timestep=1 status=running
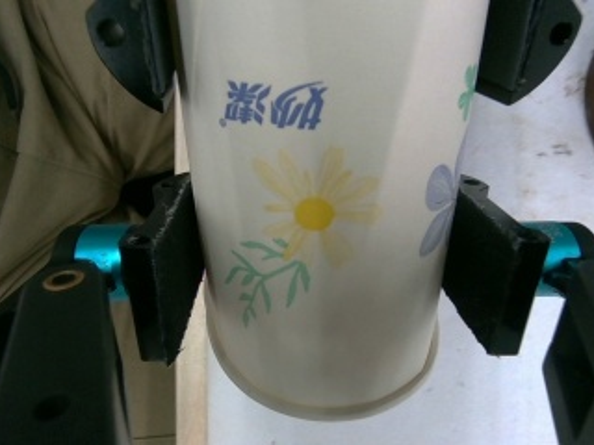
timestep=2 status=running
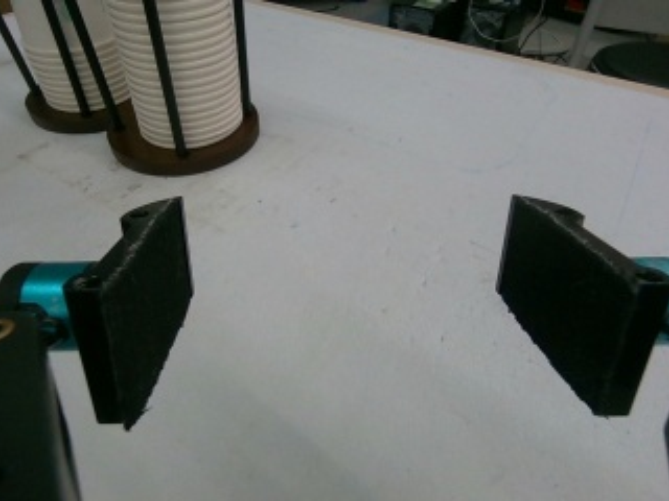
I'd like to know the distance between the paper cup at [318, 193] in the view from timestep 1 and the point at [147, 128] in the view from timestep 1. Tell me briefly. Straight line: 11.4 inches.
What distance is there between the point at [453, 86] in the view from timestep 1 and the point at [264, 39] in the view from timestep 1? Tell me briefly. 1.1 inches or so.
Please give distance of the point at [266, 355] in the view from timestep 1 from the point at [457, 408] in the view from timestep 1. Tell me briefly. About 5.5 inches apart.
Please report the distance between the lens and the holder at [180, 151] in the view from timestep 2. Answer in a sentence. I'd estimate 11.2 inches.
